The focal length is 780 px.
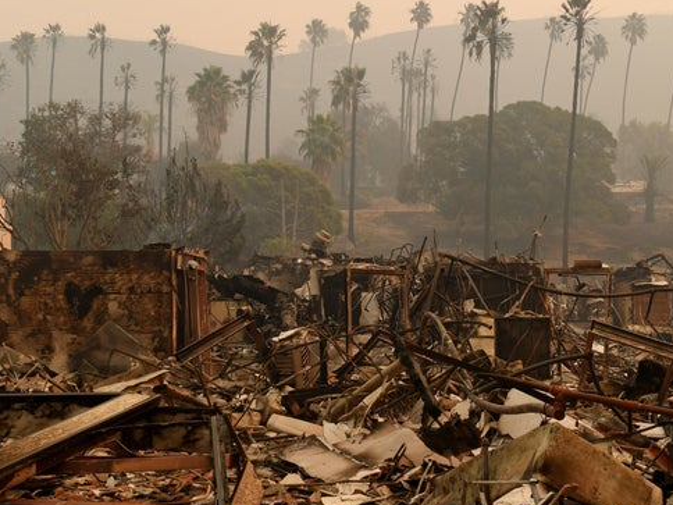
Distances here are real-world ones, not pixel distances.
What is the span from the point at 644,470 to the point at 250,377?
314 inches

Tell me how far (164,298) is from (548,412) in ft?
32.8

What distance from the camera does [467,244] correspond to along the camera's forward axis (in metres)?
63.5

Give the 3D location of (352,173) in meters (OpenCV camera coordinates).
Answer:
(1.45, -6.98, 69.29)

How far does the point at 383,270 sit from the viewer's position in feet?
52.1

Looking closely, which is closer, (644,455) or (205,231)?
(644,455)

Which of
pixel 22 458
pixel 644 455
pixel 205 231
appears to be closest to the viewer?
pixel 22 458

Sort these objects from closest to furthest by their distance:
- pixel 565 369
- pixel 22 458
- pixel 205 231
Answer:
pixel 22 458 < pixel 565 369 < pixel 205 231

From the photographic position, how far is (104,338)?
494 inches

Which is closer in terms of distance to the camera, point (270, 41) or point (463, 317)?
point (463, 317)

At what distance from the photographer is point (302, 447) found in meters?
7.36

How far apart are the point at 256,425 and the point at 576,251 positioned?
56913 millimetres

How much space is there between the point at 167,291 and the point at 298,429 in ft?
19.5

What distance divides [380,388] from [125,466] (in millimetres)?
4180

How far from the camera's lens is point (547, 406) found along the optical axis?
457cm

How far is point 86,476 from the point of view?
6.80m

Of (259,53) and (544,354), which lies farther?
(259,53)

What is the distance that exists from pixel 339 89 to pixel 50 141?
3746 cm

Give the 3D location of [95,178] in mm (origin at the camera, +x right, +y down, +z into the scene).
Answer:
(-9309, -2843, 31311)

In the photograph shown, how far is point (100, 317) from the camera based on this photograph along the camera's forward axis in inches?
537

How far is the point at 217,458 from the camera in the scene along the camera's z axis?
3644mm

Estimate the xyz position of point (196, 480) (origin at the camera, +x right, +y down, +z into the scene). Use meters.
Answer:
(-1.15, 1.88, 6.51)

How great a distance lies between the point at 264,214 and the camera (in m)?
58.0
